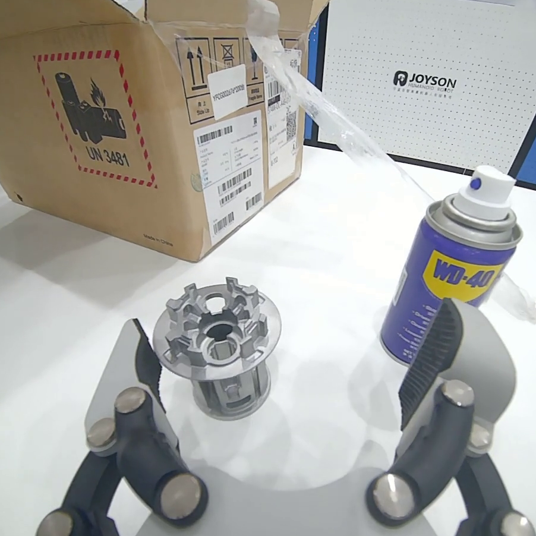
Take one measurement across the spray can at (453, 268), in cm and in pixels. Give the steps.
True size ≈ 4.2 cm
Opposite edges: (413, 244), (490, 290)
Apparent size = √((490 − 413)² + (290 − 244)²) = 90 px
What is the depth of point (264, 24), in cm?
20.9
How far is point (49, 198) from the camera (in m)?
0.284
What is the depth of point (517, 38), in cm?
146.9
